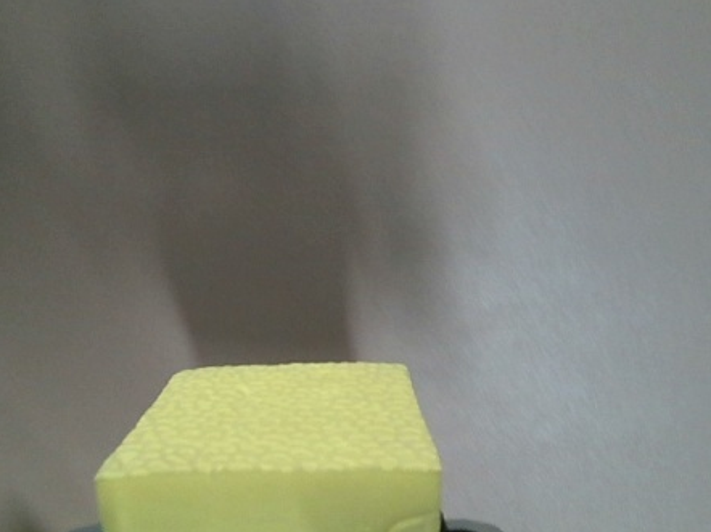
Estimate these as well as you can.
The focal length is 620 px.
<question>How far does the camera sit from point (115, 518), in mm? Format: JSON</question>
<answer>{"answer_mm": 116}</answer>
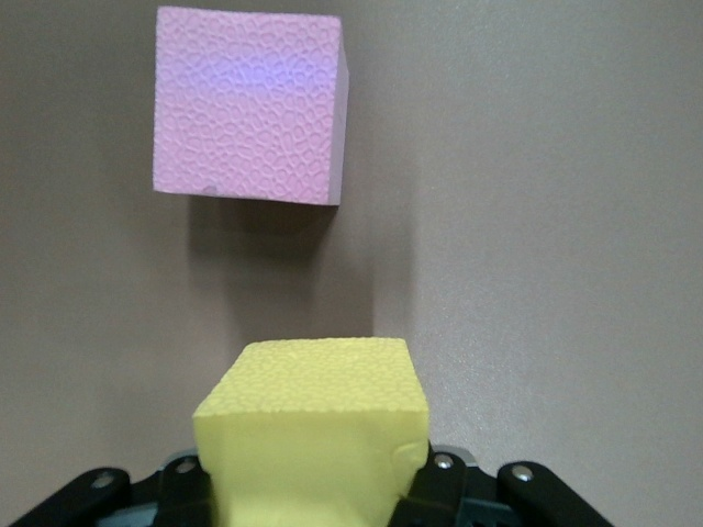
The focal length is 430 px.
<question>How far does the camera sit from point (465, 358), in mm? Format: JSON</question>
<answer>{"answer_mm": 208}</answer>
